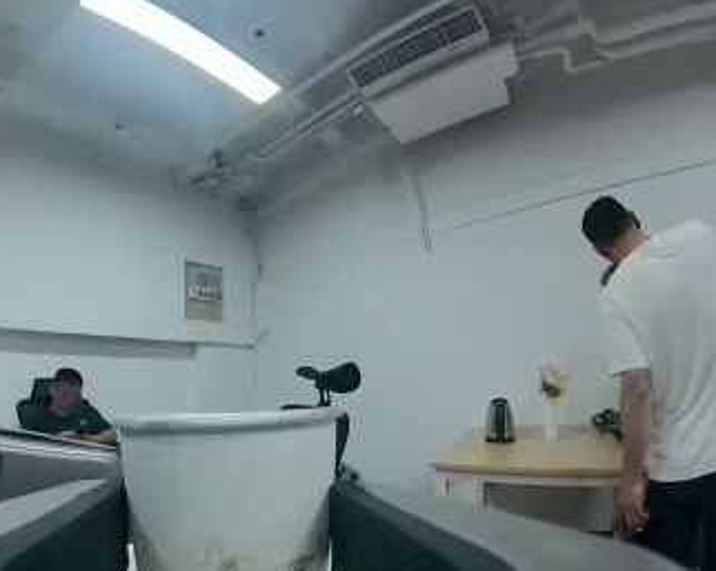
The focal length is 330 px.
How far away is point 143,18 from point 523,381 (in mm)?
3043

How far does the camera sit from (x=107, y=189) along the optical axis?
2276 mm

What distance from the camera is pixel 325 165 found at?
3222mm

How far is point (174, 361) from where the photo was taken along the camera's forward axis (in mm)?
2601

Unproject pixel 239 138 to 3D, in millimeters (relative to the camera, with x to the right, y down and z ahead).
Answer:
(-970, -1336, 2779)

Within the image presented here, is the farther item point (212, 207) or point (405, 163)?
point (212, 207)

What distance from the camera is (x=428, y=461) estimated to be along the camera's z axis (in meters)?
2.434

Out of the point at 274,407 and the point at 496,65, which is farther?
the point at 274,407

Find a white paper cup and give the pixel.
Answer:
[225, 556]

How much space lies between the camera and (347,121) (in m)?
2.966

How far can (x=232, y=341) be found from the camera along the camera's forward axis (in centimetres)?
320.1

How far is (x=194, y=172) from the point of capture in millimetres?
2939

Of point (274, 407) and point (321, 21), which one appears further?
point (274, 407)

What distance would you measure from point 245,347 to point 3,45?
3425 millimetres

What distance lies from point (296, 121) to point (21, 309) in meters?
2.622

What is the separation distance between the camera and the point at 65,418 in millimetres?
1484

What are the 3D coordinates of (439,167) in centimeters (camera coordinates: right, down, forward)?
(66.7, -92.3, 277.8)

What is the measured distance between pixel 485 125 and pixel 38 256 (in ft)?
11.472
